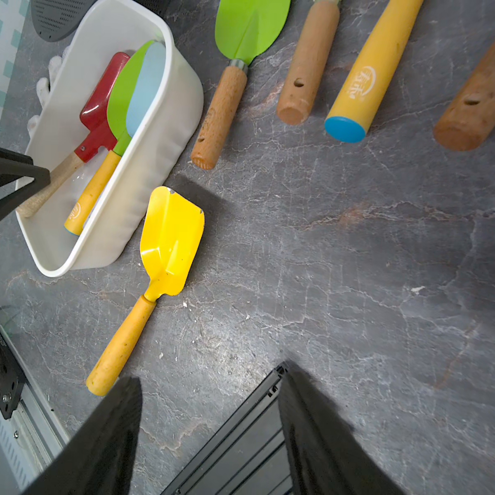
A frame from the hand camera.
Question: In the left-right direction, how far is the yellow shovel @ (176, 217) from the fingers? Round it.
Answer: Left by 3 cm

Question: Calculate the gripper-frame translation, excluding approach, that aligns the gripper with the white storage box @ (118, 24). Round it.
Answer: Left by 10 cm and up by 14 cm

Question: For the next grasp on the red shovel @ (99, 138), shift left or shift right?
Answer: Left

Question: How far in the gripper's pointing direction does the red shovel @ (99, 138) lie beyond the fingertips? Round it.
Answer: 28 cm

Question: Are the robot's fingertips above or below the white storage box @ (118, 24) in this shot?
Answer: Below

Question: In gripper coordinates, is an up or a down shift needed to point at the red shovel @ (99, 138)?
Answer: Up

